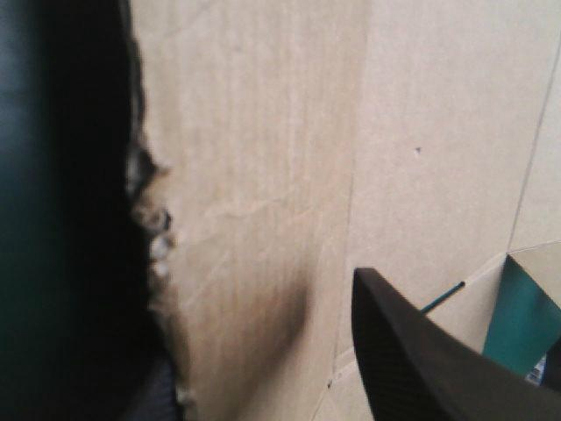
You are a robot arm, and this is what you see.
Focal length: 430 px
**Question:** The point at column 431, row 215: less than 8.7 centimeters from camera?
**Answer:** no

**Question:** The point at column 431, row 215 to the point at column 34, row 243, how far in centimetres? Leave out the unit.
**Answer:** 15.3

**Question:** Find the depth of the point at column 454, row 82. Report lengths in centimetres. Leave out the unit.
**Answer:** 16.4

**Question:** Compute the norm of the vector from the point at column 452, row 39 to the point at column 61, row 322. Report lengths in centimetres. Leave out the unit.
**Answer:** 14.8

**Question:** What's the camera depth reading for the point at column 81, row 22 in centimetres? Leave out the unit.
**Answer:** 7.6

**Question:** Looking at this photo, what's the depth of the point at column 452, row 39 in centimetres? Leave out the unit.
**Answer:** 15.5

**Question:** Where along the depth axis is the point at column 34, row 243, counting from the camera in centimetres? Leave out the unit.
**Answer:** 8.2

